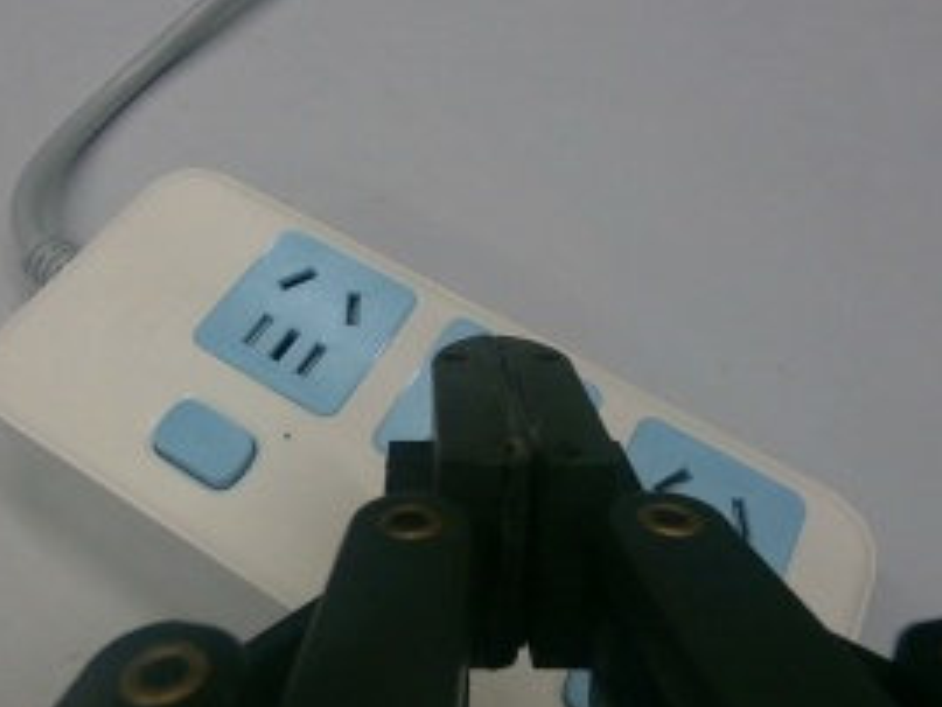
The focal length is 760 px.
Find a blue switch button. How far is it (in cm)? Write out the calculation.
Location: (201, 442)
Edges: (188, 470), (224, 414)
Size in the image = √((224 - 188)² + (470 - 414)²) = 67 px
True size ≈ 1.2 cm
Depth = focal length × true size / size in the image = 760 × 1.2 / 67 = 13.6 cm
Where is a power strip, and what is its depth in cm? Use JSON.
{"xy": [208, 365], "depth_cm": 14.7}
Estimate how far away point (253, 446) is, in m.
0.139
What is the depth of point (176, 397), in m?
0.144
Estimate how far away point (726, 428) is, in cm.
18.0
